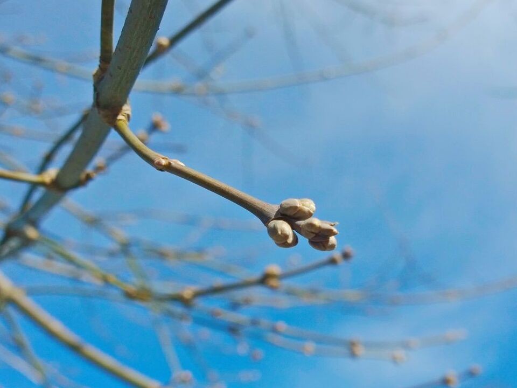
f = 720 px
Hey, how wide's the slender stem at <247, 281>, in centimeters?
0.4 centimeters
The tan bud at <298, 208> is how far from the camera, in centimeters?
15.1 centimeters
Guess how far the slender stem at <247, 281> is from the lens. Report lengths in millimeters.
318 millimeters
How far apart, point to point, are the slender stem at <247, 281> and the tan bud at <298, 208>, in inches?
6.8 inches
